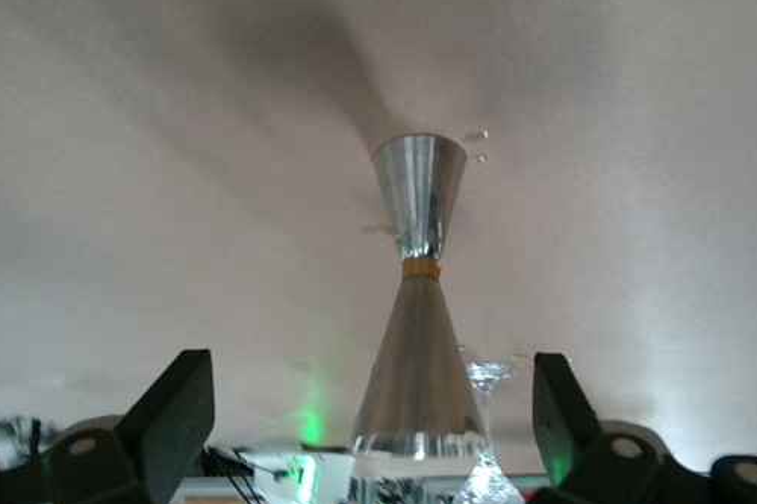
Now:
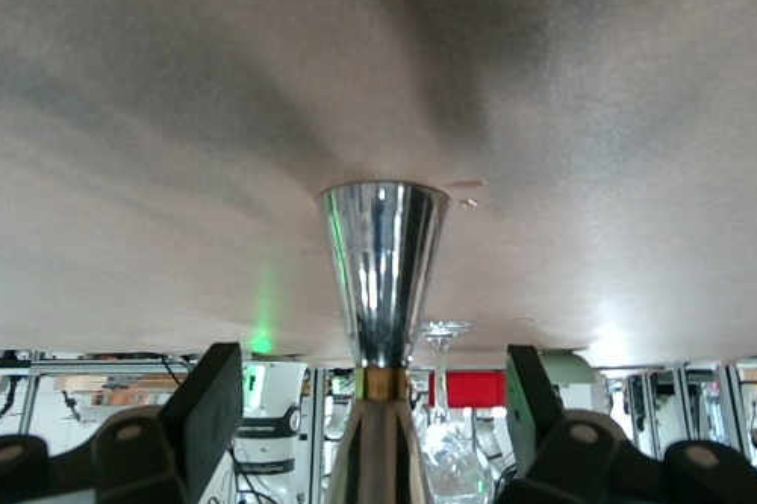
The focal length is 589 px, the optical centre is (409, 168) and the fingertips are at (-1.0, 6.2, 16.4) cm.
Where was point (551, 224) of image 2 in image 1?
[558, 181]
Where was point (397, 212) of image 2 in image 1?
[428, 166]
